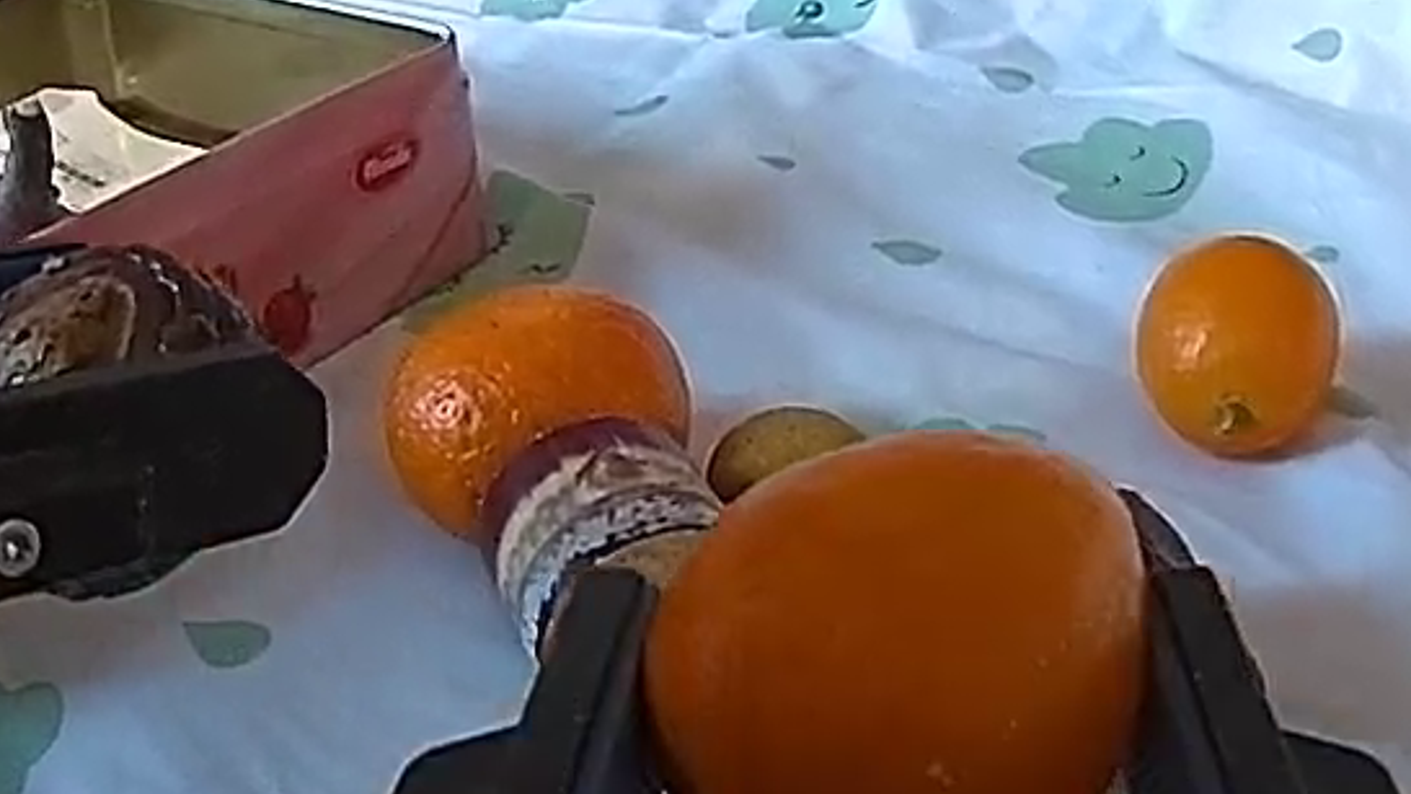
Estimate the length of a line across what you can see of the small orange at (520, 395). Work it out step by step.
Real size ≈ 4.6 cm
Endpoints: (388, 456), (661, 331)
Size in the image = √((661 − 388)² + (456 − 331)²) = 300 px
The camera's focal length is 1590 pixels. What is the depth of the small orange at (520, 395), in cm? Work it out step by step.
Distance from the camera = focal length × real size / size in the image = 1590 × 4.6 / 300 = 24.4 cm
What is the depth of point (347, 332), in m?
0.297
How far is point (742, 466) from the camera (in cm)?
22.9
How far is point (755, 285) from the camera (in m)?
0.316
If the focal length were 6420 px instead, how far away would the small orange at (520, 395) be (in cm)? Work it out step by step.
Distance from the camera = focal length × real size / size in the image = 6420 × 4.6 / 300 = 98.4 cm
